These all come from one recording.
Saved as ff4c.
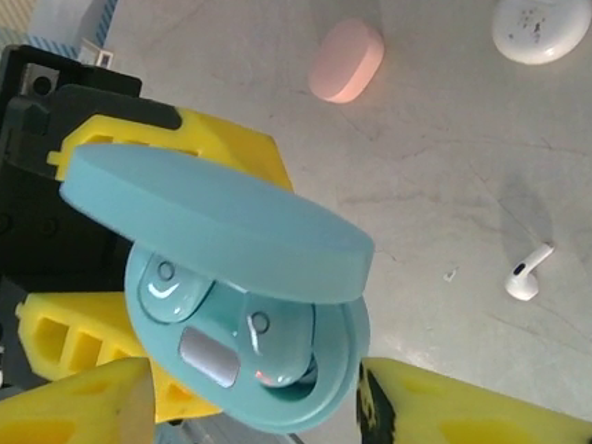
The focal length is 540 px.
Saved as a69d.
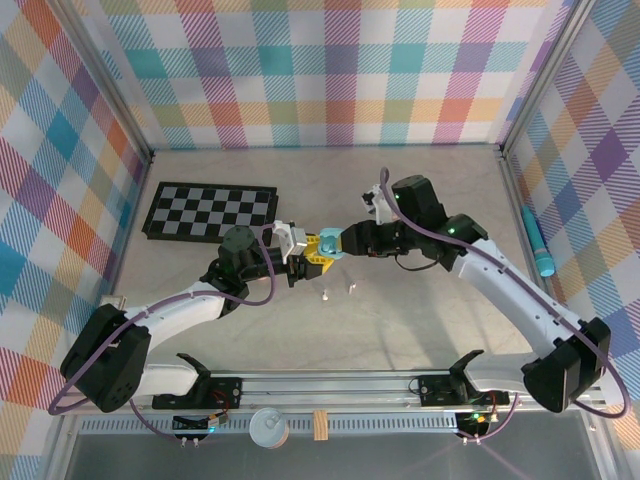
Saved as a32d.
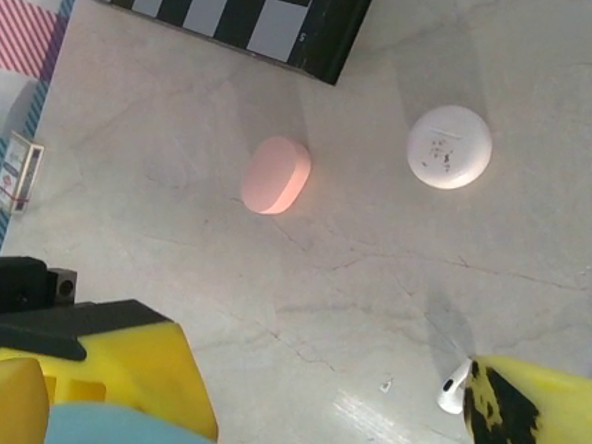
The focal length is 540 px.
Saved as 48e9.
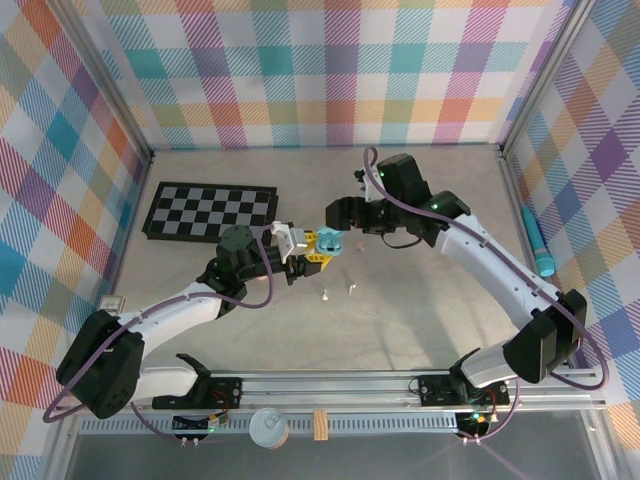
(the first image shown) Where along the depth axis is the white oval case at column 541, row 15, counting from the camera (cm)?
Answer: 29
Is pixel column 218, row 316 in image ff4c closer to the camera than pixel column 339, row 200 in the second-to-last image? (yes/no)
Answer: yes
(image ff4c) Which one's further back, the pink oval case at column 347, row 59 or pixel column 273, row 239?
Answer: pink oval case at column 347, row 59
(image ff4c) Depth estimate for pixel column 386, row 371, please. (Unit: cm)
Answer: 8
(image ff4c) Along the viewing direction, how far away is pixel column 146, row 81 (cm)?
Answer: 57
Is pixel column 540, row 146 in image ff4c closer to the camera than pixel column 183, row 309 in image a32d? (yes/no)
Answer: yes
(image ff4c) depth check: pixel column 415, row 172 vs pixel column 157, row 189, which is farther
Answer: pixel column 415, row 172
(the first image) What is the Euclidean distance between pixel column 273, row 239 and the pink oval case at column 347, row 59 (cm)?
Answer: 31
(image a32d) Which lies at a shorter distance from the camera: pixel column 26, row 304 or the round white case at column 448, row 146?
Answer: pixel column 26, row 304
